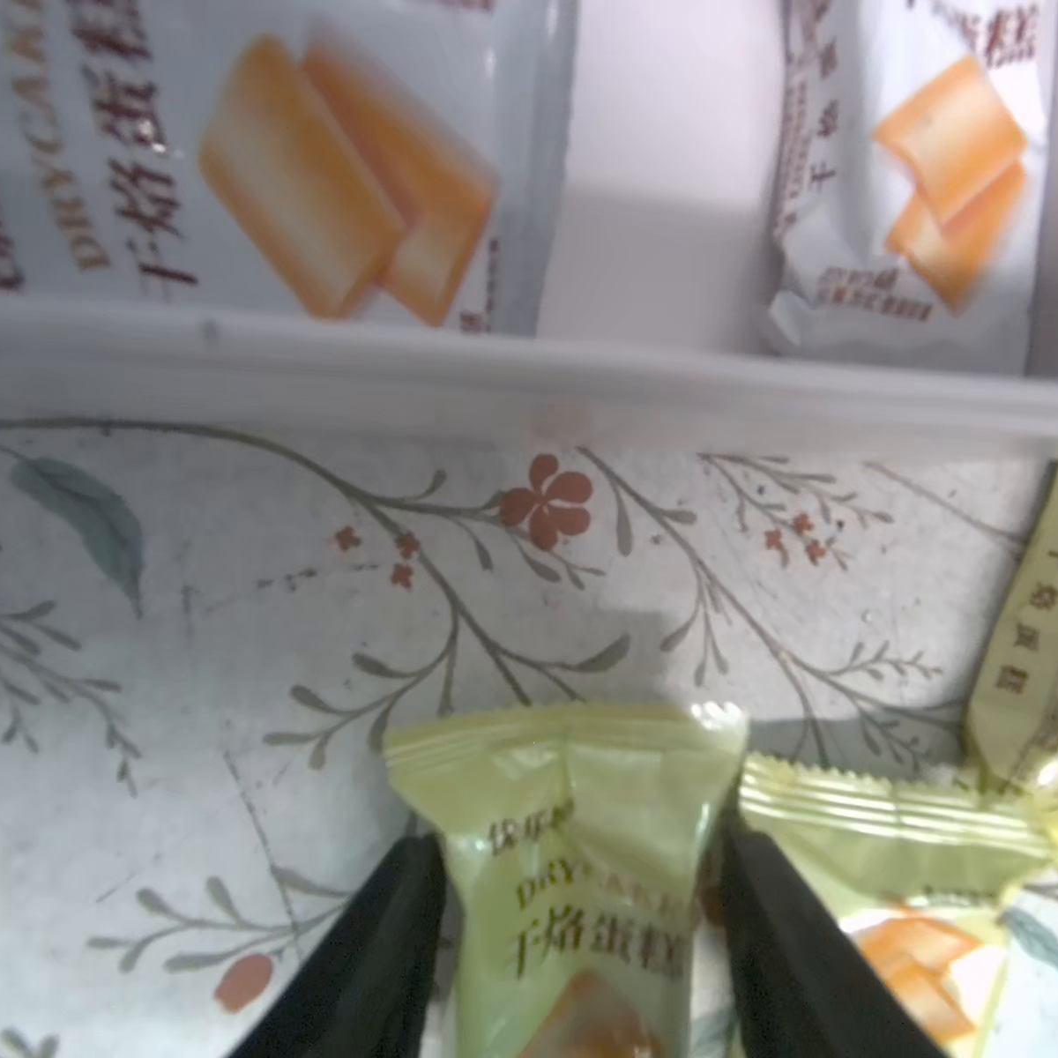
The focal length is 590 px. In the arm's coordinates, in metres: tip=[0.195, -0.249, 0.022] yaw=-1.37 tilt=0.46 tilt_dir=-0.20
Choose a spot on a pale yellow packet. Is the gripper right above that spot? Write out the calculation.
Pale yellow packet: pixel (571, 924)
Where the gripper would land: (573, 864)
Error right in the image ≈ -0.002 m
Error up in the image ≈ -0.003 m
Image right, in the arm's axes = (cos(yaw), sin(yaw)) = (cos(-1.37), sin(-1.37)) = (0.199, -0.980)
Image up, in the arm's axes = (-sin(yaw), cos(yaw)) = (0.980, 0.199)
Move = error right × image right + error up × image up = -0.002 × (0.199, -0.980) + (-0.003) × (0.980, 0.199) = (-0.003, 0.001) m
Target = tip + move = (0.195, -0.249) + (-0.003, 0.001) = (0.192, -0.248) m
Length of the move = √((-0.003)² + 0.001²) = 0.003 m
Lined up (within 0.02 m)? 0.003 < 0.02, so yes
